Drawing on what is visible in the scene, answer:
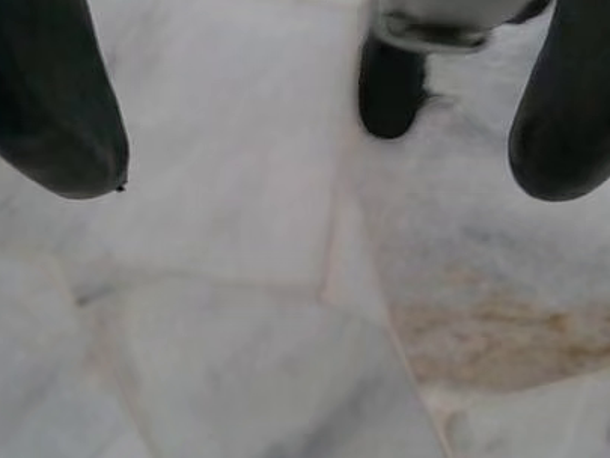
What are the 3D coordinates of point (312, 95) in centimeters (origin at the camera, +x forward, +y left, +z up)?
(65.6, -0.8, 14.6)

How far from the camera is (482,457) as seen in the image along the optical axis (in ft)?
2.202

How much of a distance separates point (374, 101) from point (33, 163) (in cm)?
55.4

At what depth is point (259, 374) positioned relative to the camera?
69.0cm

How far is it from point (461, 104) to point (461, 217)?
0.398 ft

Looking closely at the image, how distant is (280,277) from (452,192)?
21.2cm

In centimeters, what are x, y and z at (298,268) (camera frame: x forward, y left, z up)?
(67.1, 0.7, -4.5)

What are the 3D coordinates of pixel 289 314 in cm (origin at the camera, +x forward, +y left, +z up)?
(67.8, 1.7, -9.6)

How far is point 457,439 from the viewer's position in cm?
67.1

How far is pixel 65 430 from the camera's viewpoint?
2.393 feet

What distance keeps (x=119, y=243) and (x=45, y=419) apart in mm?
245

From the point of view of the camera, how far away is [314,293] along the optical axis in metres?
0.672

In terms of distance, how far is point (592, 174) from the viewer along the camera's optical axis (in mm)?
95

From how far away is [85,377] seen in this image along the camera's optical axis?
716mm

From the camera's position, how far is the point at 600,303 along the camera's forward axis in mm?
649

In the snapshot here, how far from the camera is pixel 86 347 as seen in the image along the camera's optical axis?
0.712 metres

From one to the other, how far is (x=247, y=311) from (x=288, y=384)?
9.7 centimetres

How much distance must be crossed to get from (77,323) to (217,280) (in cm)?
18.0
